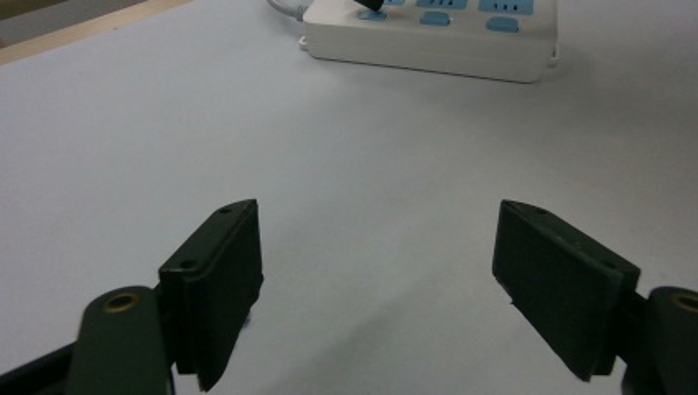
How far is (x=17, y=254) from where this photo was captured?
0.596 ft

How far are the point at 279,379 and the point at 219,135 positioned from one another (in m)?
0.15

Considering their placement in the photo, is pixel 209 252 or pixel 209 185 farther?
pixel 209 185

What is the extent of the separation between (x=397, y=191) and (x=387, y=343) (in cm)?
7.7

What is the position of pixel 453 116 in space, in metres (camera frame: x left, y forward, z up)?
(-0.065, 0.222, 0.051)

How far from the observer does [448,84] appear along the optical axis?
241 millimetres

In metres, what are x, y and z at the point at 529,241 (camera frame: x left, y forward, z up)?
(-0.043, 0.085, -0.010)

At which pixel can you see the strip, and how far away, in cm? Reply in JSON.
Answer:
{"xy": [428, 41], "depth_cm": 23.3}

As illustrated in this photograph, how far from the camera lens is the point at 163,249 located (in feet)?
0.58

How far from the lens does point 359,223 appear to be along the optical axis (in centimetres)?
17.8

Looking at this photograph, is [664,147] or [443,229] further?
[664,147]

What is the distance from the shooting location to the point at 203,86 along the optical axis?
0.864 ft

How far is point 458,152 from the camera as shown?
20.3 cm

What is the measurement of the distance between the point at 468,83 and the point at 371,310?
0.17m

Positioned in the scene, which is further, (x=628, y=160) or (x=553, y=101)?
(x=553, y=101)

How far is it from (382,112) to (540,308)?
168 mm

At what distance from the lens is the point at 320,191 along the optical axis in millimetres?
192

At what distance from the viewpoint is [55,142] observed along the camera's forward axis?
0.771 feet
